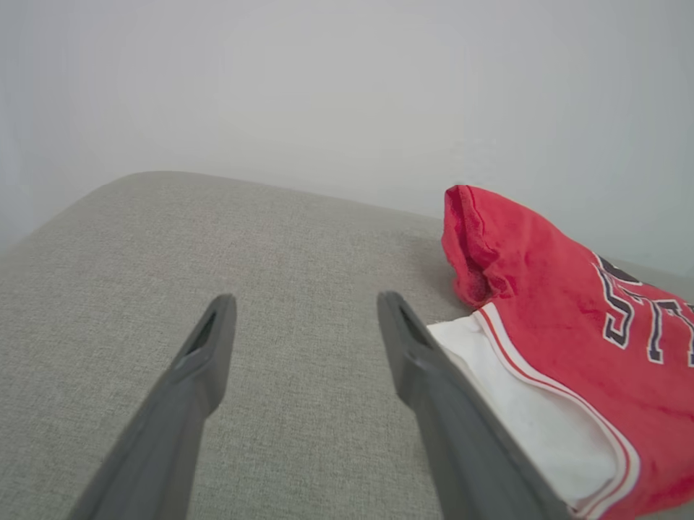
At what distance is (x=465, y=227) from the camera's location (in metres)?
0.296

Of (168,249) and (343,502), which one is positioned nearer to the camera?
(343,502)

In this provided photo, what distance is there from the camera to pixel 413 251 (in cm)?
35.8

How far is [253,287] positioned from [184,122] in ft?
1.359

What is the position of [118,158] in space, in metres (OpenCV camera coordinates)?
(-0.406, -0.182, 0.583)

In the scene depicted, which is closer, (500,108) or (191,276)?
(191,276)

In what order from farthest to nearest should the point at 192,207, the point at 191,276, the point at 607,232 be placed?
the point at 607,232, the point at 192,207, the point at 191,276

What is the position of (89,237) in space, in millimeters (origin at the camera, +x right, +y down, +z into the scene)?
(-238, -20, 301)

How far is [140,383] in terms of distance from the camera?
20.8 cm

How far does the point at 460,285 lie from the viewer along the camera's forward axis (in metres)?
0.303

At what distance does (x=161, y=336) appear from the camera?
0.232 metres

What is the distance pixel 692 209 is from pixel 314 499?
85.4cm

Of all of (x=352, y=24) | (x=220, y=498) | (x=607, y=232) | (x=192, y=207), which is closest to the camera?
(x=220, y=498)

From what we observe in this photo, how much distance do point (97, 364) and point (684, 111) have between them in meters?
0.846

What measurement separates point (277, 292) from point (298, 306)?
0.073 ft

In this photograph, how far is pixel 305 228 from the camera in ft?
1.203

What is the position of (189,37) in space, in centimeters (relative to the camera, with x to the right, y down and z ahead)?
(-23.1, -32.9, 48.2)

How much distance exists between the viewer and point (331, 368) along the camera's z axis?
23.7 centimetres

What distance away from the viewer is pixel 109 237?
0.306 metres

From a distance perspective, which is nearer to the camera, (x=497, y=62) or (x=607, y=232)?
(x=497, y=62)

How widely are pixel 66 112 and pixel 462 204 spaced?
64.6 centimetres

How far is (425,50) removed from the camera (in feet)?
1.674

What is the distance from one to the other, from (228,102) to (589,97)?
0.561 metres
